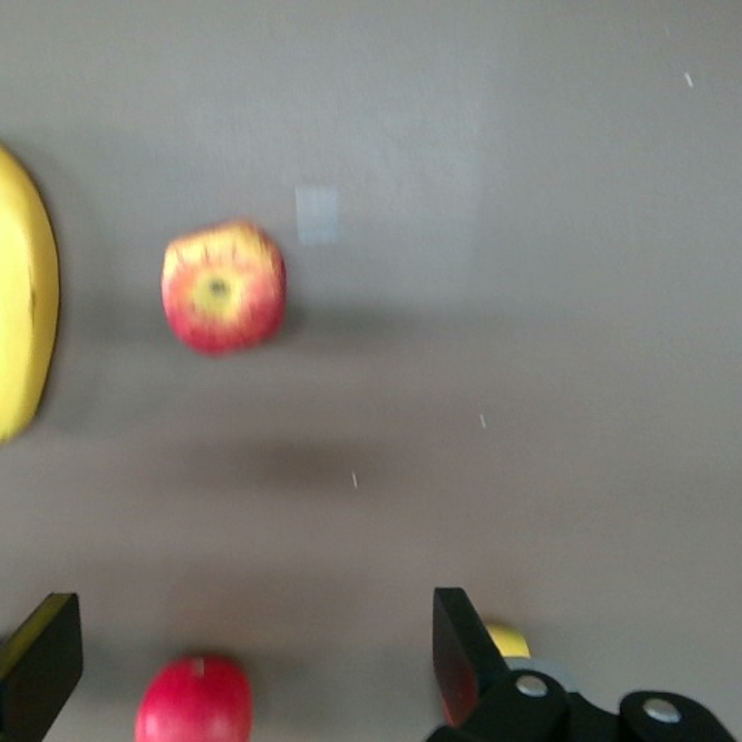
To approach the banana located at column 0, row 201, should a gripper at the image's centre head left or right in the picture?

left

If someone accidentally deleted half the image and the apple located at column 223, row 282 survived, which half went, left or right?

right

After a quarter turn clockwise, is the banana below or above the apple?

above

